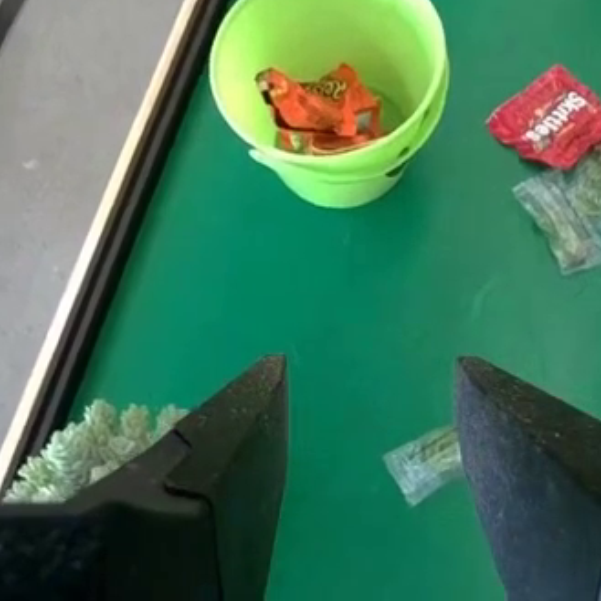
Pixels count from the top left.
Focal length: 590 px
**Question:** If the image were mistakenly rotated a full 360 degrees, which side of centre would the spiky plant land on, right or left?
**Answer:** left

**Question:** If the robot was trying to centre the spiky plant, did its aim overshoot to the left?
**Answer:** no

